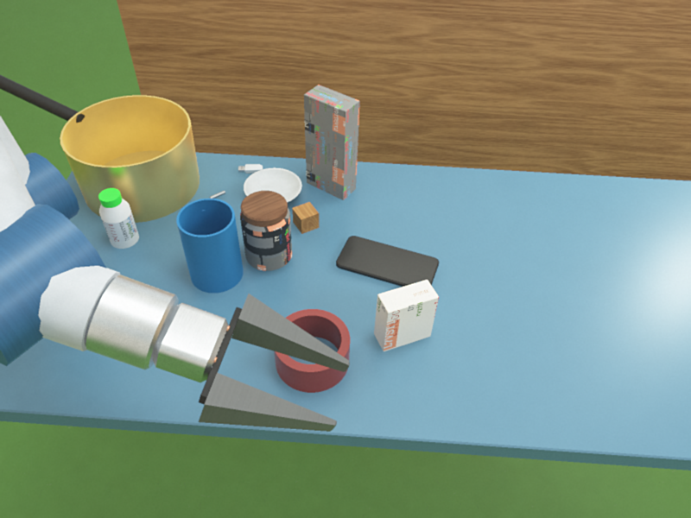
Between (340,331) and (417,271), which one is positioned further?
(417,271)

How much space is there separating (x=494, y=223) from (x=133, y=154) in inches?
25.81

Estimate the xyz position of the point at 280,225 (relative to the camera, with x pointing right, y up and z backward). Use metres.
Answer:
(-0.092, 0.047, -0.830)

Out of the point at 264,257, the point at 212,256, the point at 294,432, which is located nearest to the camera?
the point at 294,432

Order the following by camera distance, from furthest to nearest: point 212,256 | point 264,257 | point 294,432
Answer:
point 264,257
point 212,256
point 294,432

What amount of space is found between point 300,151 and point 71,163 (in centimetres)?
63.9

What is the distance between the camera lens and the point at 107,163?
3.457 feet

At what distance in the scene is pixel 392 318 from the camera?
0.743 meters

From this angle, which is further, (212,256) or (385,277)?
(385,277)

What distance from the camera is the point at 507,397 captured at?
74.9 cm

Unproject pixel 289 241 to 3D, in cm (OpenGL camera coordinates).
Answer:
(-8.3, 2.6, -87.2)

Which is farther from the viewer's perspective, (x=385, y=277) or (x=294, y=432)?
(x=385, y=277)

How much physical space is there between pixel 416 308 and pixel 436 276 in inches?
5.98

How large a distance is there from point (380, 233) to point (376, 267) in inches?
3.27

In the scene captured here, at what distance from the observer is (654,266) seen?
0.915m

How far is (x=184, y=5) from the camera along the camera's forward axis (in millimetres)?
1204

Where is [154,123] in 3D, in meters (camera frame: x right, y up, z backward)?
(-0.339, 0.240, -1.042)

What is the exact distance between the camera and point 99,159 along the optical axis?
1.038 meters

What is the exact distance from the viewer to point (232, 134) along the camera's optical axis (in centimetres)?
142.5

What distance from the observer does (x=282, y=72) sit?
4.261 ft

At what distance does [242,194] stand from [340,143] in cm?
20.3

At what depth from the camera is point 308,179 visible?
102.4cm

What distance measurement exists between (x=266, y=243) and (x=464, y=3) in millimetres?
678
